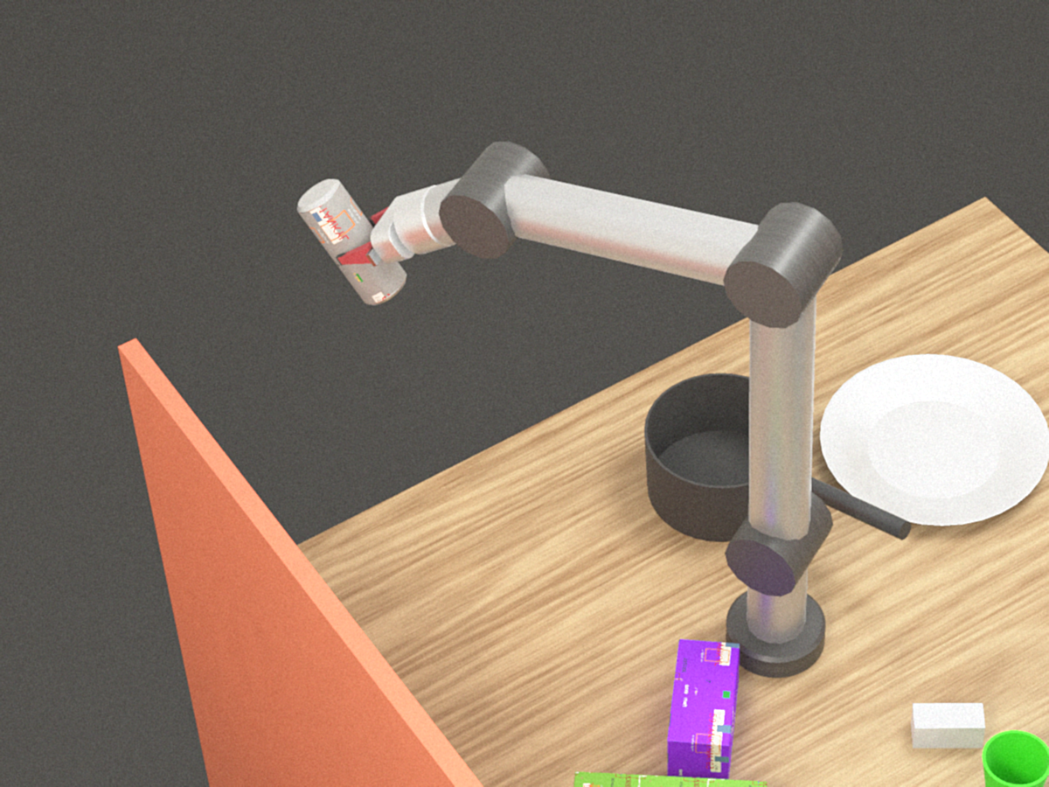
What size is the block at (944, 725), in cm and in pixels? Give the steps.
Real size ~ 7.5 cm
Endpoints: (911, 725), (984, 725)
Size in the image = 984 - 911 = 73 px
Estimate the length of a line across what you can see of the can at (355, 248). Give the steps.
Real size ~ 14.1 cm
Endpoints: (312, 187), (391, 297)
Size in the image = sqrt((391 - 312)**2 + (297 - 187)**2) = 135 px
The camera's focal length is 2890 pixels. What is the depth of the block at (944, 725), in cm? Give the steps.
Depth = focal length * real size / size in the image = 2890 * 7.5 / 73 = 296.9 cm
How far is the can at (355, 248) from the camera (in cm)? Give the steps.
Depth = focal length * real size / size in the image = 2890 * 14.1 / 135 = 301.8 cm
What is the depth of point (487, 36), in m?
4.767
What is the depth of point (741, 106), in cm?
462.7
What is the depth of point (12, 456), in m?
4.183
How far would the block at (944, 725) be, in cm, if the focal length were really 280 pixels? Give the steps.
Depth = focal length * real size / size in the image = 280 * 7.5 / 73 = 28.8 cm
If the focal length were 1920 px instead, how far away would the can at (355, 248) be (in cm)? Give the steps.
Depth = focal length * real size / size in the image = 1920 * 14.1 / 135 = 200.5 cm
